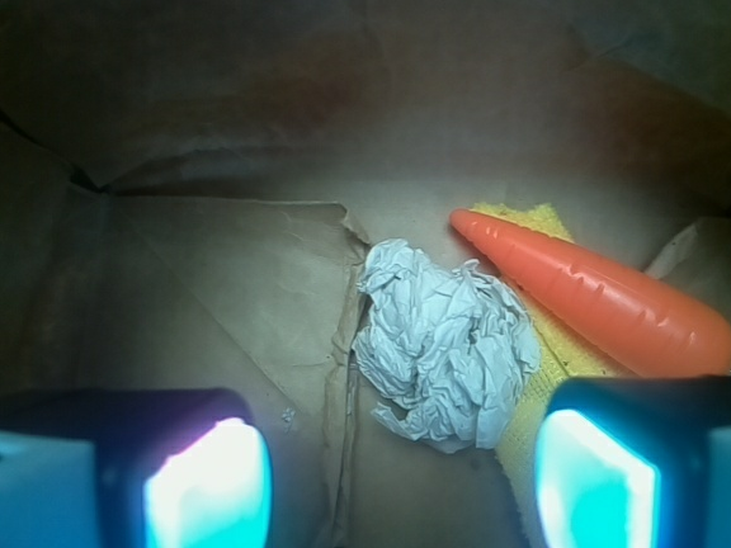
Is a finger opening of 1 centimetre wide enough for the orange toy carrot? no
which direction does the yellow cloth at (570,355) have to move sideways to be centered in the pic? left
